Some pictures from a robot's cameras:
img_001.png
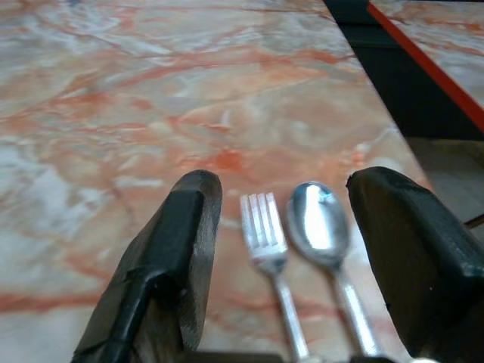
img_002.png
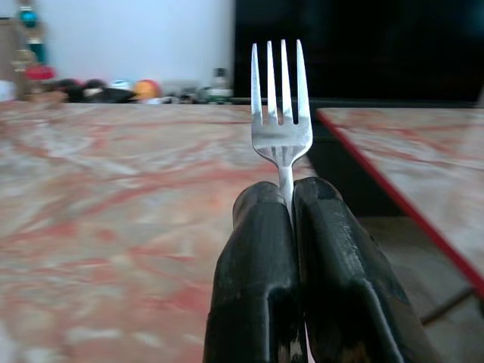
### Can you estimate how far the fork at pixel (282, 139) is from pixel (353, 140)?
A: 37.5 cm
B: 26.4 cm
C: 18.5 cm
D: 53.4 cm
D

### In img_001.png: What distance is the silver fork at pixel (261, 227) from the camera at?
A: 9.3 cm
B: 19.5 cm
B

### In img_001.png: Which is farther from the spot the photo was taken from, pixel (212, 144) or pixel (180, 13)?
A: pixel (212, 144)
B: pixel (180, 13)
B

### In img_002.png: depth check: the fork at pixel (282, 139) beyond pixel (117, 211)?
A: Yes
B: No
B

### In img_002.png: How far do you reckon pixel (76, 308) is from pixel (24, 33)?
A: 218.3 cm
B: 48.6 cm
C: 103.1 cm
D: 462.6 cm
C

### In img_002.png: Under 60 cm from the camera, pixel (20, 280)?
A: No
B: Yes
B

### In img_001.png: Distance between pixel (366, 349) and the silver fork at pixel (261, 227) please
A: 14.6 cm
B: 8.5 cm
B

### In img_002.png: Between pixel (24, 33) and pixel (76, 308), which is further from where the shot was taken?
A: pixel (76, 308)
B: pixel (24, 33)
B

